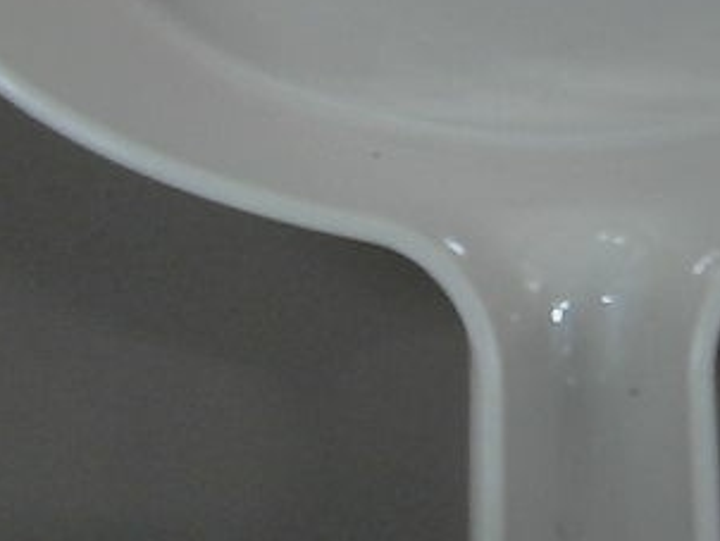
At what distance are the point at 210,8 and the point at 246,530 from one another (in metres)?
0.10

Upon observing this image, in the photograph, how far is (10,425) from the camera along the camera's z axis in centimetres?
22.9

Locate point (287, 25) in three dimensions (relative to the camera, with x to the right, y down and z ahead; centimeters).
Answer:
(-1.3, -4.4, 20.1)

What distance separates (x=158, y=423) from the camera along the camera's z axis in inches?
8.83

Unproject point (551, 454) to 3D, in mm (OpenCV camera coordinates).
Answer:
(26, 25, 149)

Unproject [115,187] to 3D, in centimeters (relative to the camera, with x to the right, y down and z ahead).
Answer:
(-4.5, -1.6, 21.6)

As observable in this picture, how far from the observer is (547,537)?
146mm

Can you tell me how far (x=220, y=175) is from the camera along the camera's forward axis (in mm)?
156

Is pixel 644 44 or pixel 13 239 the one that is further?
pixel 13 239

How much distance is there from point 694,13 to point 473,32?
4.1 centimetres

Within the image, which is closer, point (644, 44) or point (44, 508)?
point (644, 44)

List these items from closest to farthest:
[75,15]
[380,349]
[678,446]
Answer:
[678,446]
[75,15]
[380,349]

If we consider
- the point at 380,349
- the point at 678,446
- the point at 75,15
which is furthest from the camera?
the point at 380,349

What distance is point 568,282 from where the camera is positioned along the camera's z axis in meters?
0.16

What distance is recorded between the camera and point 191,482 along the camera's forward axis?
22.6cm

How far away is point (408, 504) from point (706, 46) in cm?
10.4

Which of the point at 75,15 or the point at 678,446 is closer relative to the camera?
the point at 678,446

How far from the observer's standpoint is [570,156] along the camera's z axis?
186 millimetres

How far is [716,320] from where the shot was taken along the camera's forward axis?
144 millimetres

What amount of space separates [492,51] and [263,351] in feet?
0.24

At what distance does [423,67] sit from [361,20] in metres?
0.01

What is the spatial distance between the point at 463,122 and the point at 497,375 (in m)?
0.06

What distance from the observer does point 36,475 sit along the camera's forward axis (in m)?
0.23
